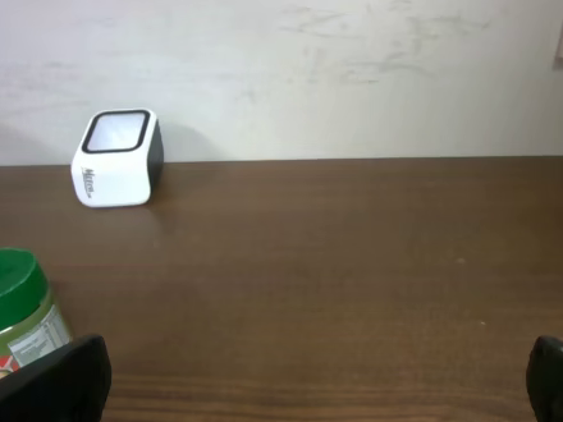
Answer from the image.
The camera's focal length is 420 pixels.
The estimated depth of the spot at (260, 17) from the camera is 53.3 cm.
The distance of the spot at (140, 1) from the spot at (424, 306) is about 49.8 cm.
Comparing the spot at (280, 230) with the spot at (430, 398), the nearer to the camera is the spot at (430, 398).
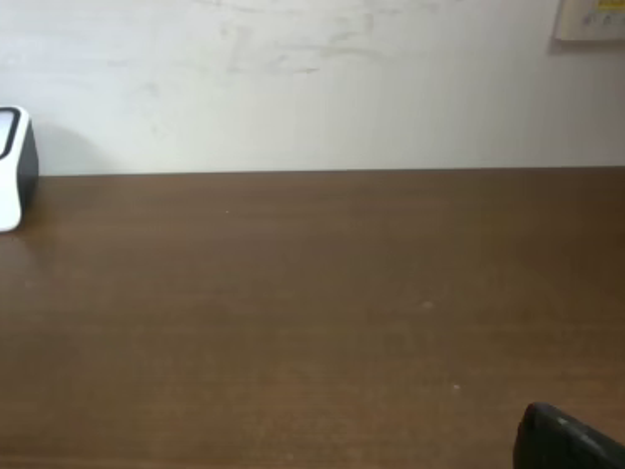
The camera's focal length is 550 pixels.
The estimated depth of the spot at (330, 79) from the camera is 58.4 cm.
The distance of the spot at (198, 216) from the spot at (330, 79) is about 20.5 cm.
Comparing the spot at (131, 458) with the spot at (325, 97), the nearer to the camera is the spot at (131, 458).
